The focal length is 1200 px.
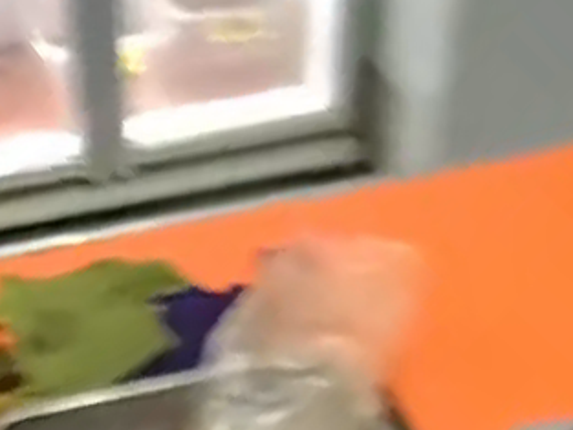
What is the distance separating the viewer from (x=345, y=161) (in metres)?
2.56

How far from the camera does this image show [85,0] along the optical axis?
2368 millimetres

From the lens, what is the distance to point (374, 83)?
105.43 inches

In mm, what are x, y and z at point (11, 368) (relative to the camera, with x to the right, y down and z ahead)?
(-239, 134, 1028)

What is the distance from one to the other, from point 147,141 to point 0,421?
66.05 inches

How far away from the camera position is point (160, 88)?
2558mm

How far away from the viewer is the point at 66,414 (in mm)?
985

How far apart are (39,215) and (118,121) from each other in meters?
0.27

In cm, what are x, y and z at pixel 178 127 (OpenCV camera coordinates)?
(-23.2, -18.9, 258.2)

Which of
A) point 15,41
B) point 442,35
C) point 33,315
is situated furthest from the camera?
point 15,41

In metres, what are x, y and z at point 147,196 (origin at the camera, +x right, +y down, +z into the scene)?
(-0.309, -0.041, 2.666)

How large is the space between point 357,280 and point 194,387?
6.92 inches

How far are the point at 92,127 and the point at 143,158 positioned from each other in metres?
0.13

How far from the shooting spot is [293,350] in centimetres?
104.5

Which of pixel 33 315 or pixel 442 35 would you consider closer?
pixel 33 315

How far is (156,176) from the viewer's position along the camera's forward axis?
2639 mm

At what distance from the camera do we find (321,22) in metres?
2.73

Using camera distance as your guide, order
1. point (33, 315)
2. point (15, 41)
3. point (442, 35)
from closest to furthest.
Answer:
1. point (33, 315)
2. point (442, 35)
3. point (15, 41)

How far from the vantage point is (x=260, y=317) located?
105.3cm

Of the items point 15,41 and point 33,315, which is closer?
point 33,315

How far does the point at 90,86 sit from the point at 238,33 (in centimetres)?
41.7

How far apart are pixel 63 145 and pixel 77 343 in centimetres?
152.4
